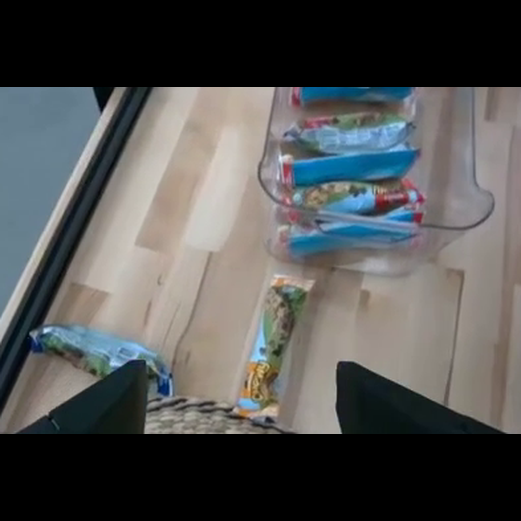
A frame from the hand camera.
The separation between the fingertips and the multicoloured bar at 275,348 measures 0.249 metres.
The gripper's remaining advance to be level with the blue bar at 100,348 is 0.236 metres.
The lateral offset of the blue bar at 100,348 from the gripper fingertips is 0.099 metres left.
